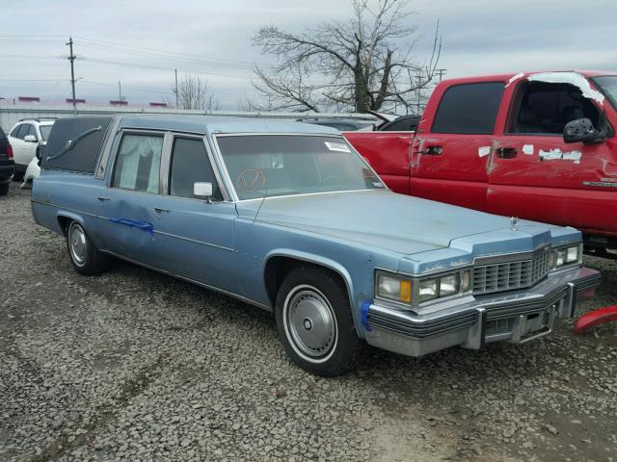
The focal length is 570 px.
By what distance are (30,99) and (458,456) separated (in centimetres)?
4620

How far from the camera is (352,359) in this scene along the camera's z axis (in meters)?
3.47

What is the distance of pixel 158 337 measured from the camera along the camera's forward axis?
4.40 m

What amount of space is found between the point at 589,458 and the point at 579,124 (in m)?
2.79

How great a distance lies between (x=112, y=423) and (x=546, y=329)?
2598 mm

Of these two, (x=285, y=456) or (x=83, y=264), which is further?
(x=83, y=264)

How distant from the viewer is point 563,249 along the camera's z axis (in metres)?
3.87

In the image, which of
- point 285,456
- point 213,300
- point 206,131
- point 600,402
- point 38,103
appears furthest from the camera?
point 38,103

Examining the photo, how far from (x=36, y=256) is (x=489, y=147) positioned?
215 inches

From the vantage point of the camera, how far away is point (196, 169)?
4.49 meters

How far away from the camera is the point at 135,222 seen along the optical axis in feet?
16.4

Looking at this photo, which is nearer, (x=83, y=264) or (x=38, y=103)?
(x=83, y=264)

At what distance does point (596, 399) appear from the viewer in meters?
3.42

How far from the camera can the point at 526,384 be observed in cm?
362

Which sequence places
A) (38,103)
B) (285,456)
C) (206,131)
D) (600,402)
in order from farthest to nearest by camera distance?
(38,103) > (206,131) > (600,402) > (285,456)

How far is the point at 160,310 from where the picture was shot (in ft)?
16.5

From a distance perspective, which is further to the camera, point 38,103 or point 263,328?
point 38,103

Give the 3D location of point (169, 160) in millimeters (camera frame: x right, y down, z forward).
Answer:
(-1168, -594, 4770)

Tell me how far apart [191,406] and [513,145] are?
3629mm

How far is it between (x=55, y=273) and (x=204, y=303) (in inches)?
84.1

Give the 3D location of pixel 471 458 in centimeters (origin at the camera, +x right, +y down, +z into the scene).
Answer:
(81, 113, 281)

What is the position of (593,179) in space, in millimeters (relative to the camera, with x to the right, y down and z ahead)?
(2348, -425, 4688)

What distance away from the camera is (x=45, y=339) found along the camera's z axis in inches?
171
